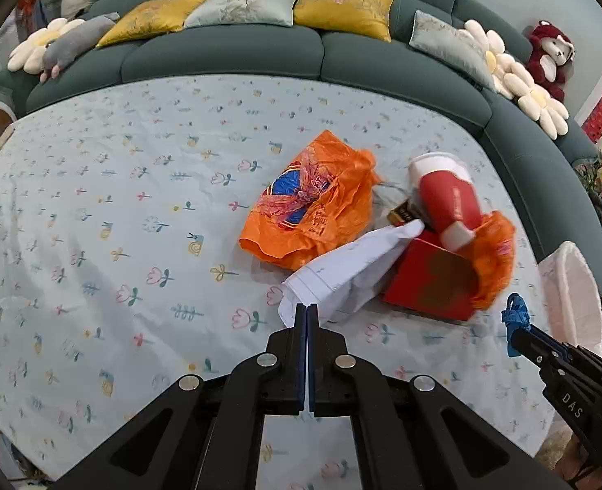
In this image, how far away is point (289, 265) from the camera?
182 mm

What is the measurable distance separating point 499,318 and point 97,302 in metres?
0.374

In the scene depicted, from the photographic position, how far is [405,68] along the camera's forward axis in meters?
0.645

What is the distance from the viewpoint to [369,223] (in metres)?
0.224

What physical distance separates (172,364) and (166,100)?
1.146 ft

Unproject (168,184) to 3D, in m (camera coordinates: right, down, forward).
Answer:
(-0.129, -0.058, 0.216)

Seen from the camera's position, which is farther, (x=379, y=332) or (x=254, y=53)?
(x=254, y=53)

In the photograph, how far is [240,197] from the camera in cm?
21.9

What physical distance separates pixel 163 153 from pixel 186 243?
12.6 cm

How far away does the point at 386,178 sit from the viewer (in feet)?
0.852

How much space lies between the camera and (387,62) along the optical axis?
0.639 meters

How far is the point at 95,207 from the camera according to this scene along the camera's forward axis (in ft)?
0.625

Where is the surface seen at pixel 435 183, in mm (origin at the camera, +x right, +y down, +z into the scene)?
(109, -50, 180)

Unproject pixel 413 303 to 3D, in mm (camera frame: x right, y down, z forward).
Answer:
(85, 45, 175)

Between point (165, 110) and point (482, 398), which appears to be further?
point (165, 110)

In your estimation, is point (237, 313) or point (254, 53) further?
point (254, 53)

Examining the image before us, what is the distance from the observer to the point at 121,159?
22.5cm

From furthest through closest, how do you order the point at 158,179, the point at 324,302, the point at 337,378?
the point at 158,179 → the point at 324,302 → the point at 337,378

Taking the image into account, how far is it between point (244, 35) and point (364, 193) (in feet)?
2.521

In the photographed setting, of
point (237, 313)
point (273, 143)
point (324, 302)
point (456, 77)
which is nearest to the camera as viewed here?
point (324, 302)

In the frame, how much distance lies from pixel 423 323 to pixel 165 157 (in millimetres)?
298

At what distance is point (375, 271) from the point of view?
0.522ft

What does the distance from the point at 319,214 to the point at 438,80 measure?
34.15 inches
